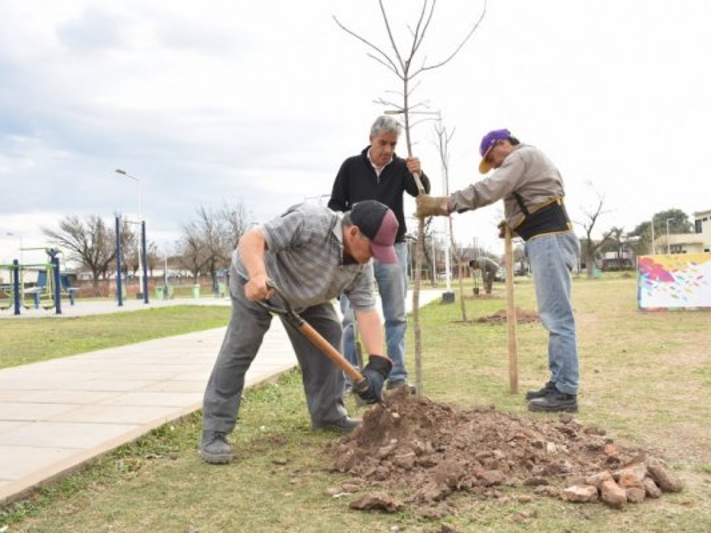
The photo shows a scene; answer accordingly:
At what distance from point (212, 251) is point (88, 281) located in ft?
85.7

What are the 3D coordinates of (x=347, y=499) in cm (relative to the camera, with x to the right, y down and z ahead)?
(-3, 101, 274)

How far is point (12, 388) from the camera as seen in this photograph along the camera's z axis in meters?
5.60

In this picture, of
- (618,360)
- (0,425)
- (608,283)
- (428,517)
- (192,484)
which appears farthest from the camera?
(608,283)

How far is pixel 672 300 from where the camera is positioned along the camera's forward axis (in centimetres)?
1349

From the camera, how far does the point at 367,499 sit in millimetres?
2600

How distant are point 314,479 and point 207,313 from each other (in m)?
16.3

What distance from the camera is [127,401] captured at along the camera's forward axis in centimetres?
485

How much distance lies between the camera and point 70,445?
3558 mm

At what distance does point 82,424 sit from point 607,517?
10.5 feet

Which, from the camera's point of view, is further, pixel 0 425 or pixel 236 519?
pixel 0 425

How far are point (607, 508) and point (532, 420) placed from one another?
53.0 inches

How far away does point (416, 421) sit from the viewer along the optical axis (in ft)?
11.2

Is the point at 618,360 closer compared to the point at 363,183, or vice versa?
the point at 363,183

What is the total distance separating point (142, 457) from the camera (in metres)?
3.52

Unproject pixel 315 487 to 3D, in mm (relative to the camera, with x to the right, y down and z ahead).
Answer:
(-186, 1027, 2940)

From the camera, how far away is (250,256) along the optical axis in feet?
9.88

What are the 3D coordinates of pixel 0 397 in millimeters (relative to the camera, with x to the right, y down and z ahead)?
(-2886, 1069, 5144)

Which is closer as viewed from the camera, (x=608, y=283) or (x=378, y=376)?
(x=378, y=376)

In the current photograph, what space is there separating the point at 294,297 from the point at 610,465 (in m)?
1.75

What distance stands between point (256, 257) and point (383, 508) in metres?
1.26

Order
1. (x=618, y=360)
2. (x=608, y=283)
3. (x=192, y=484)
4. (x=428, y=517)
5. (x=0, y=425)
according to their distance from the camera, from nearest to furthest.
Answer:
(x=428, y=517), (x=192, y=484), (x=0, y=425), (x=618, y=360), (x=608, y=283)

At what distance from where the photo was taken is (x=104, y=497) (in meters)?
2.88
